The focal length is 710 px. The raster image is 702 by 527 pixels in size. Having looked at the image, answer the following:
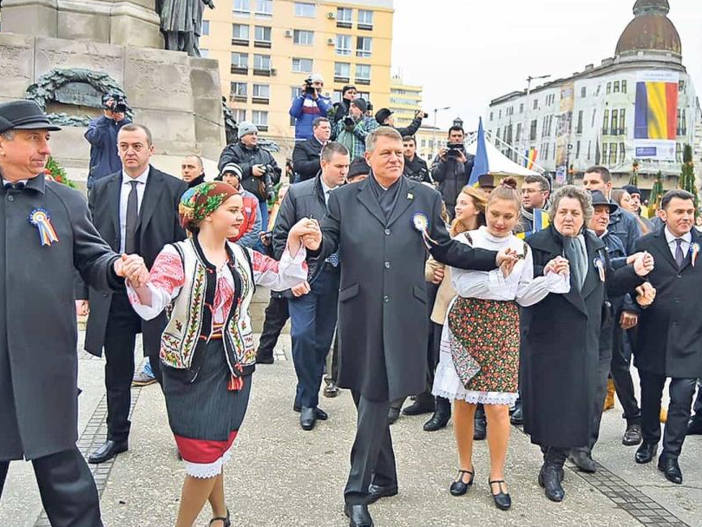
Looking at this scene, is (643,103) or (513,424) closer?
(513,424)

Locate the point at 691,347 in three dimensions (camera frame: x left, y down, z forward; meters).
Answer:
(-2.49, 0.62, 5.08)

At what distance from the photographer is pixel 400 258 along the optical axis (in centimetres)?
410

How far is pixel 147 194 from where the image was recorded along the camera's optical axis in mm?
5044

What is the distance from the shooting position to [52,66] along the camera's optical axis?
9985 millimetres

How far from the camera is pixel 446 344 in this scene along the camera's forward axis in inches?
182

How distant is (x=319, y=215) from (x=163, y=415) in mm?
1986

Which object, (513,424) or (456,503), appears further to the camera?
(513,424)

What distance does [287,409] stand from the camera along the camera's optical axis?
240 inches

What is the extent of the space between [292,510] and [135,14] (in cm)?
867

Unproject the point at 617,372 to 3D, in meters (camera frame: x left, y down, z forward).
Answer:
(-2.26, 0.92, 5.92)

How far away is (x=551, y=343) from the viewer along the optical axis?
4657 millimetres

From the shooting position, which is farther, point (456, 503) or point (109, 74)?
point (109, 74)

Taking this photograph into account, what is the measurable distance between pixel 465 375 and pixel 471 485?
0.78m

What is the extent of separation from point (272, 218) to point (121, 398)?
11.7 feet

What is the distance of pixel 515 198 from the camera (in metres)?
4.37

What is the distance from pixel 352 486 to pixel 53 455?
5.42 feet

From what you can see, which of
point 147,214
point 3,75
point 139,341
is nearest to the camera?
point 147,214

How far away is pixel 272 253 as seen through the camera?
5.76m

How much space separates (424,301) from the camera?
4181 millimetres

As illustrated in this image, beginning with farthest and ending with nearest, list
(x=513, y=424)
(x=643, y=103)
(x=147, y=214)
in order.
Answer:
(x=643, y=103) > (x=513, y=424) > (x=147, y=214)

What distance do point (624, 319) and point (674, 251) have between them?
0.63 metres

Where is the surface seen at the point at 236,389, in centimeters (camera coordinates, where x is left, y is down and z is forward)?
(54, 60, 344)
